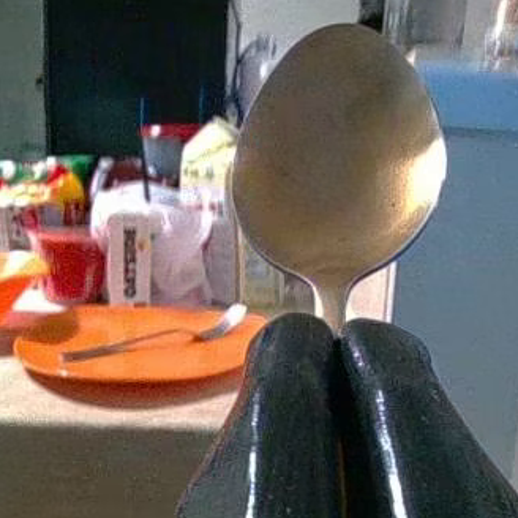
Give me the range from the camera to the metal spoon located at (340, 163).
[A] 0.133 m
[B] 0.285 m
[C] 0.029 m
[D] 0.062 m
A
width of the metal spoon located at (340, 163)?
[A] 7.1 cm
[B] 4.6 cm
B
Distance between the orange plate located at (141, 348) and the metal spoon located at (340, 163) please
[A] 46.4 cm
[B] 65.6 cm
A
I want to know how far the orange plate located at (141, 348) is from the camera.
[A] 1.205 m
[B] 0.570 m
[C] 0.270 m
B
